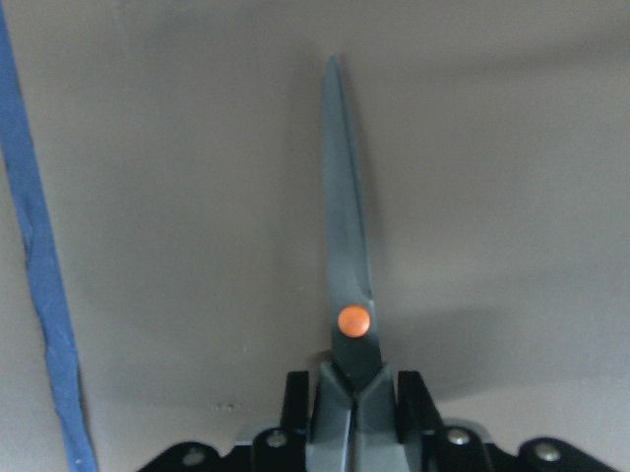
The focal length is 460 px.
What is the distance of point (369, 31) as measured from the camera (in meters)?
0.14

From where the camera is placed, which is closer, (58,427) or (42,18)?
(42,18)

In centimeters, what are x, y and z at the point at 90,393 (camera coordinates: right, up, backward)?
(-7.9, -5.5, -15.7)

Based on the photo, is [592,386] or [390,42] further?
[592,386]

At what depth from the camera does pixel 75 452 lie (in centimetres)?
16.0

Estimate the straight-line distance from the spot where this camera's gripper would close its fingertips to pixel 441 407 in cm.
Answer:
3.2

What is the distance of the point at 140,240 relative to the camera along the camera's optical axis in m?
0.15

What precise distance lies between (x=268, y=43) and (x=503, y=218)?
0.311ft

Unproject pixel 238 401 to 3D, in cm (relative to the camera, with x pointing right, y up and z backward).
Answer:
(-2.8, -5.9, -16.0)

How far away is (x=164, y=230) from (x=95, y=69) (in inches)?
2.09

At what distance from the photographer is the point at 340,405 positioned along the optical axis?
0.15 metres

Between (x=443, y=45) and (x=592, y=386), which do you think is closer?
(x=443, y=45)

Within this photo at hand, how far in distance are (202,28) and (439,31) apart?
7.3cm

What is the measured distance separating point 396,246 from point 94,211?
3.87 inches

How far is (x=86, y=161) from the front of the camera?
0.469 feet

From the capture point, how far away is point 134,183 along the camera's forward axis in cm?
14.5

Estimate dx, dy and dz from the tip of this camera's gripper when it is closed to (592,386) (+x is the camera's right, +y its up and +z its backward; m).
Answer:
(0.087, 0.003, -0.005)

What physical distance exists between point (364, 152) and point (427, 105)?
2.5cm

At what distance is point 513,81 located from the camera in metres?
0.14

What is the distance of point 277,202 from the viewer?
148 millimetres

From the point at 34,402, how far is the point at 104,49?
12.0 cm

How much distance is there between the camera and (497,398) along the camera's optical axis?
0.539 feet

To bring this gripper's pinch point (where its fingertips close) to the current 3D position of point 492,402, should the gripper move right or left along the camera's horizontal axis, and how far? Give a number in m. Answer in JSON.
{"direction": "right", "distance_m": 0.051}

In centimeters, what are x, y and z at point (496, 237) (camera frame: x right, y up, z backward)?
(6.0, -0.1, -15.3)
